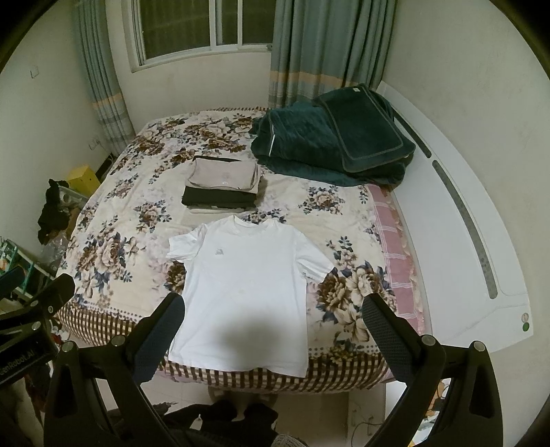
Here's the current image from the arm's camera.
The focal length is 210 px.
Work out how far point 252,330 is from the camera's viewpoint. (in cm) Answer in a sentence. I'd estimate 61.6 centimeters.
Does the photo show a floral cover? yes
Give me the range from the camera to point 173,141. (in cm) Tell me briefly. Roughly 119.5 centimeters from the viewpoint.
